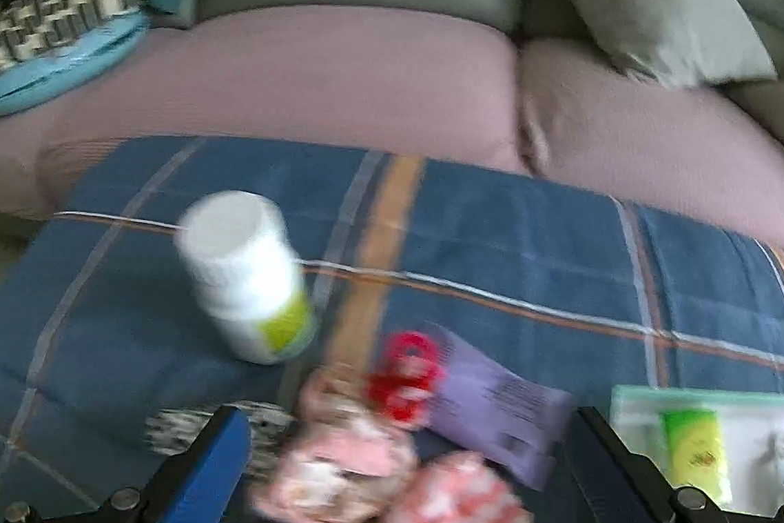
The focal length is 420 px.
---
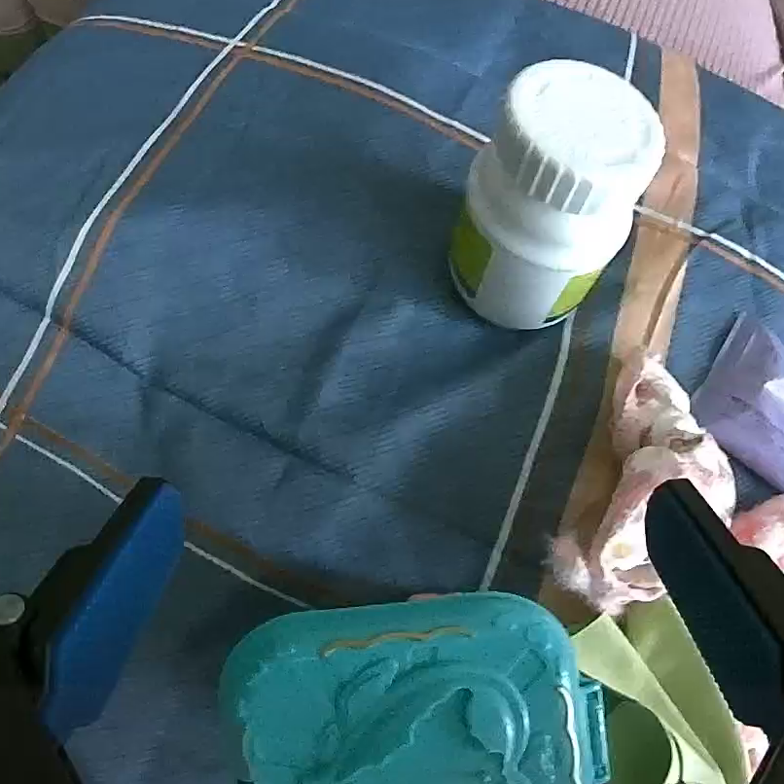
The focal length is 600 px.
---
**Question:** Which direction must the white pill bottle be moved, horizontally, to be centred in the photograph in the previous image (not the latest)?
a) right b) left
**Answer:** a

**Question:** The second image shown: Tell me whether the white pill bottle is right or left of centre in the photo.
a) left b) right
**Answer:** b

